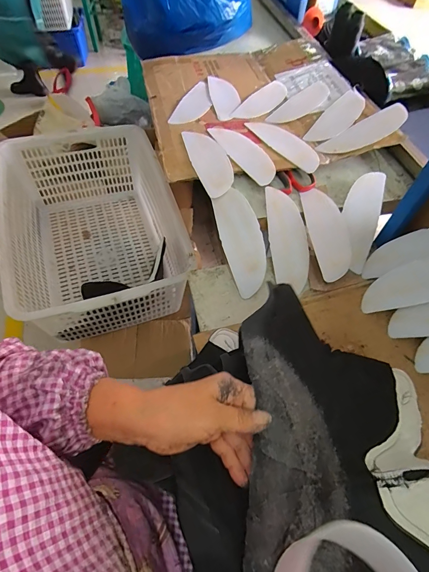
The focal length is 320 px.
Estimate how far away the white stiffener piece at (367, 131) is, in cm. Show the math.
Edge pixels: (321, 153), (405, 108)
True span: about 20.1 cm
Apparent span = sqrt((405 - 321)^2 + (153 - 108)^2) = 95 px
Depth = focal length * true span / apparent span = 320 * 20.1 / 95 = 67.7 cm
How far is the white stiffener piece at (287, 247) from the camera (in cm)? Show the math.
Edge pixels: (282, 192), (297, 295)
True span: about 18.8 cm
Apparent span = sqrt((297 - 282)^2 + (295 - 192)^2) = 104 px
Depth = focal length * true span / apparent span = 320 * 18.8 / 104 = 57.8 cm
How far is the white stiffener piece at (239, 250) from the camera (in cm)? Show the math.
Edge pixels: (225, 192), (258, 291)
True span: about 18.1 cm
Apparent span = sqrt((258 - 225)^2 + (291 - 192)^2) = 104 px
Depth = focal length * true span / apparent span = 320 * 18.1 / 104 = 55.7 cm
